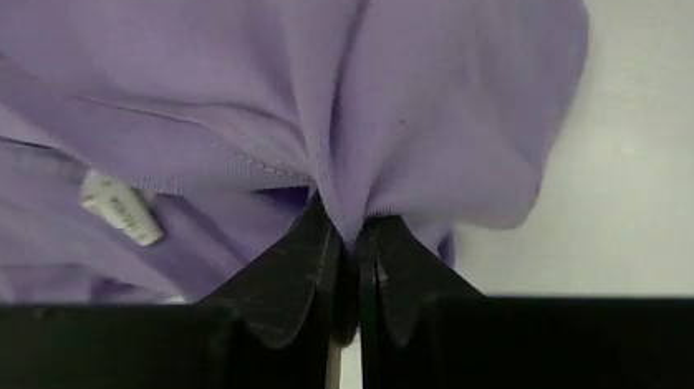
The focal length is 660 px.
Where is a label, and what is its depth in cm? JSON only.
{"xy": [108, 196], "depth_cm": 22.1}
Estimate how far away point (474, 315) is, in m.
0.04
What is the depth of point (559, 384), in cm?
3.1
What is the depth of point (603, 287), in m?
0.31
